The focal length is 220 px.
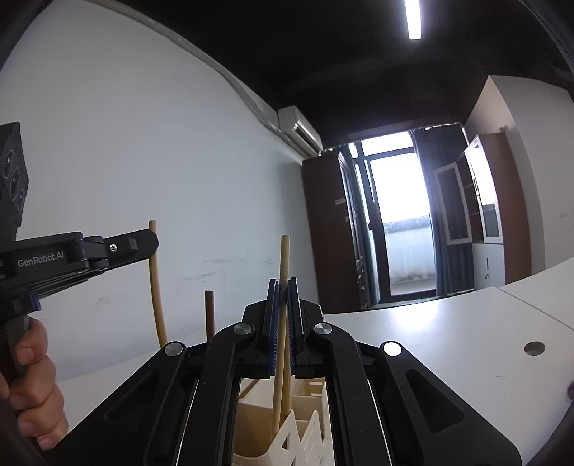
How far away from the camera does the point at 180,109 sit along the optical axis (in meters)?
0.891

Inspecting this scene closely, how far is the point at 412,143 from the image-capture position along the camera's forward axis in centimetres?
257.9

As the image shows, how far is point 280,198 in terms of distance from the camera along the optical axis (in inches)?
69.80

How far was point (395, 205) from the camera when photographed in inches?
111.51

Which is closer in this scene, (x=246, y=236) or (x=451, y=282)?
(x=246, y=236)

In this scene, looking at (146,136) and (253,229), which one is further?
(253,229)

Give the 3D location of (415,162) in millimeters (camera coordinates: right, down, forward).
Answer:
(1806, -1028, 2611)

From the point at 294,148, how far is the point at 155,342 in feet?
7.026

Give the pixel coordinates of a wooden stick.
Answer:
[156, 283]

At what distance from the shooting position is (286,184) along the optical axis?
75.24 inches

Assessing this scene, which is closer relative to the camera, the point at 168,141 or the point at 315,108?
the point at 168,141

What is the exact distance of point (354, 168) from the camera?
299.3cm

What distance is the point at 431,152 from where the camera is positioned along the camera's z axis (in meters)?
2.343

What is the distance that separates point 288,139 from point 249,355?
7.197 ft

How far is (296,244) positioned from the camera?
6.293 ft

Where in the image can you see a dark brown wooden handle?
(209, 315)

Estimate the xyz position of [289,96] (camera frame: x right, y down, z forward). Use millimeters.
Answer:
(26, -1582, 2166)

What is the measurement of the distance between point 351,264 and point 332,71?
202.8cm

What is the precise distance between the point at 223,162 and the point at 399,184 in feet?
8.300
